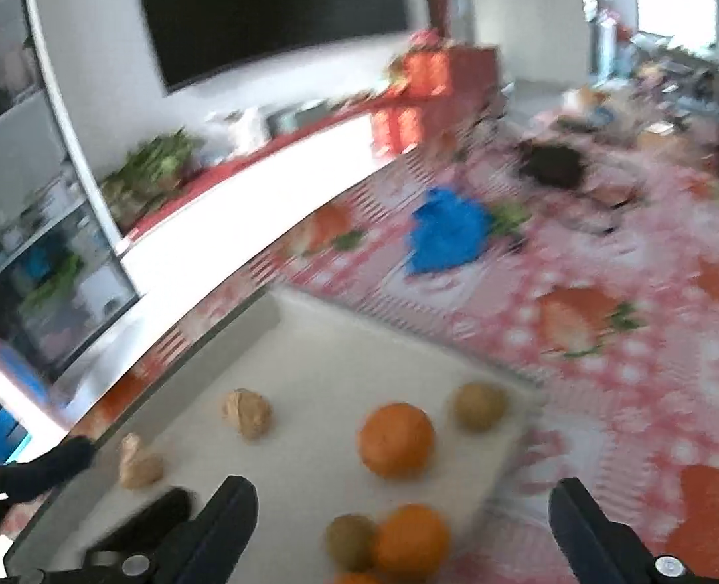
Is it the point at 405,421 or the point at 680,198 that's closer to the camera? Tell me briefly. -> Going with the point at 405,421.
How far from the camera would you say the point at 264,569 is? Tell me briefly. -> About 16.1 cm.
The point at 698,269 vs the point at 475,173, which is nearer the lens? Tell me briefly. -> The point at 698,269 is closer to the camera.
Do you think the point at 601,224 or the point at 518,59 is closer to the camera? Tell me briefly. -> The point at 601,224 is nearer.
